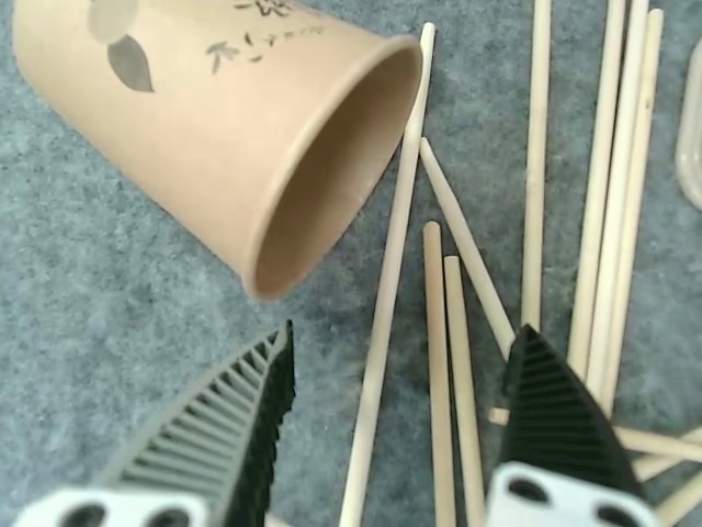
Q: The spot at column 280, row 143 is how far from the camera in centimetres? Roughly is fine.
A: Looks like 9 cm.
Q: Need depth of the spot at column 190, row 141 from the camera. Measure in centimetres. Roughly is fine.
A: Around 10 cm.
Q: Give an estimate of the distance between the spot at column 280, row 143 and the spot at column 535, row 256. Measure in centimetres. Roughly is fine.
A: I'd say 10 cm.
Q: If I'm looking through this camera, how far away is the spot at column 535, row 256 in centimetres? Roughly is fine.
A: Roughly 15 cm.
Q: Could you work out the distance between the spot at column 58, row 125 and the spot at column 190, row 141 in centimetres? Roughly is fine.
A: Best guess: 9 cm.
Q: Tell me how far into the scene the spot at column 684, row 158 sits, measured from the camera. Measure in centimetres. Roughly is fine.
A: The camera is 16 cm from the spot at column 684, row 158.
